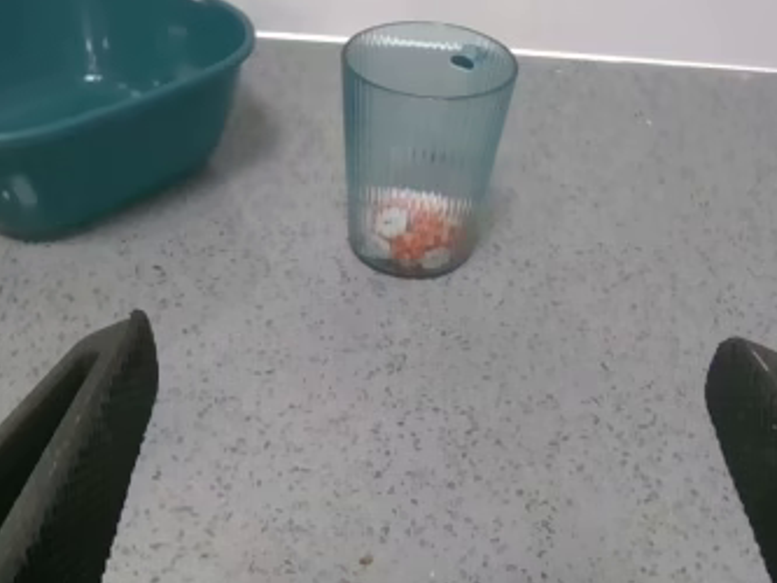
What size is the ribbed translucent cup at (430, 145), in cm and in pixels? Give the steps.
Real size: about 13.0 cm
Endpoints: (430, 24), (430, 276)
Size in pixels = 276 - 24 = 252 px
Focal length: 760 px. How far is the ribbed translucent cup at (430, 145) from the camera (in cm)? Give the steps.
Depth = focal length * real size / size in pixels = 760 * 13.0 / 252 = 39.2 cm
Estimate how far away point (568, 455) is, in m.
0.338
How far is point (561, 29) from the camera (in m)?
0.614
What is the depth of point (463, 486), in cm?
32.4
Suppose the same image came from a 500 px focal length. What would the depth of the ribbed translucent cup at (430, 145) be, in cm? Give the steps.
Depth = focal length * real size / size in pixels = 500 * 13.0 / 252 = 25.8 cm
